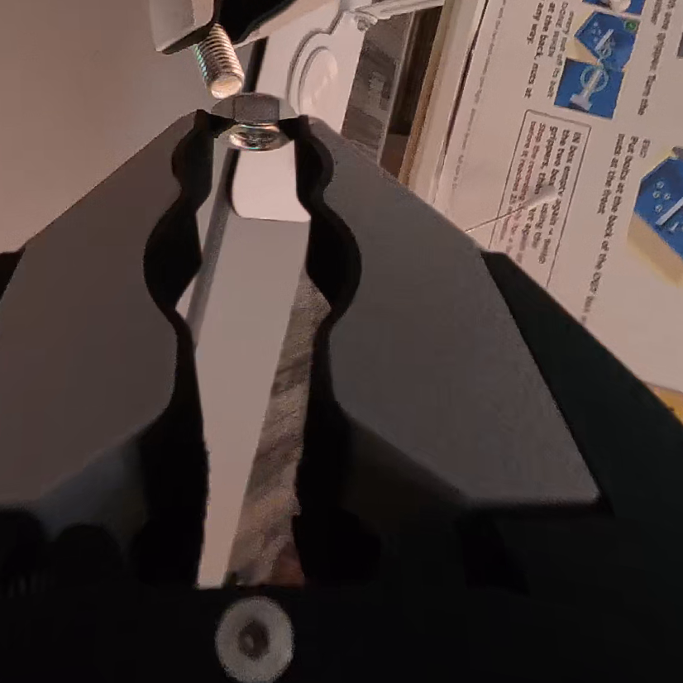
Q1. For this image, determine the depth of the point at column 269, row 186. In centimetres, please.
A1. 50.4 cm

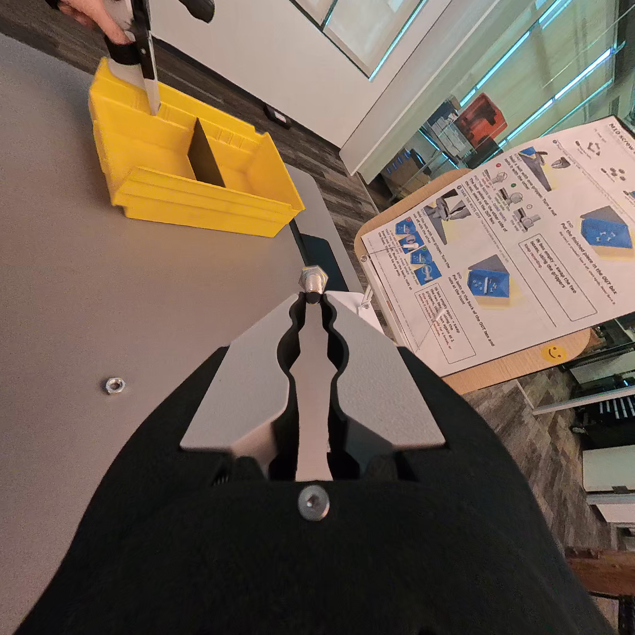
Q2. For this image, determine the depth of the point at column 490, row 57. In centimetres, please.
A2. 303.9 cm

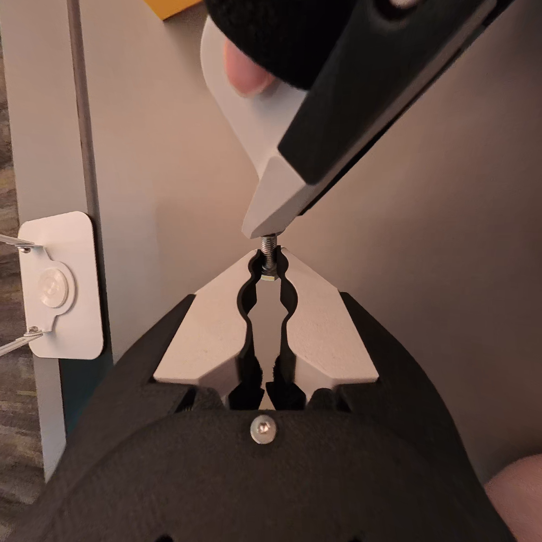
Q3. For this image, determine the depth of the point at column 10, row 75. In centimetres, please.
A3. 37.8 cm

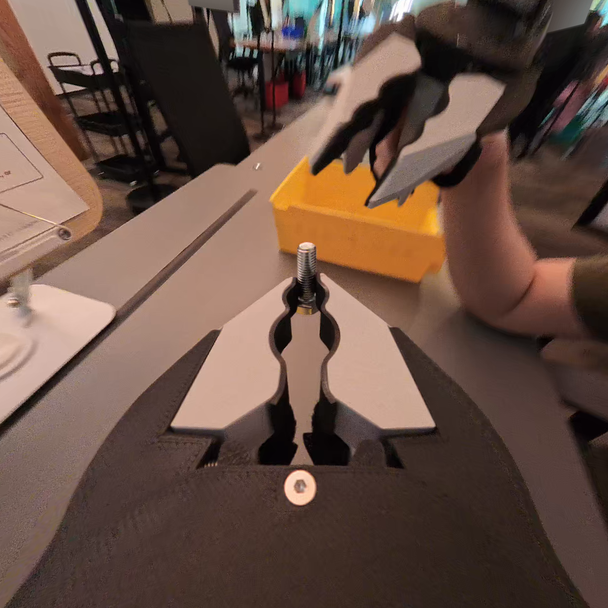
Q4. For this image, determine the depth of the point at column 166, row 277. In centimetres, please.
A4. 44.0 cm

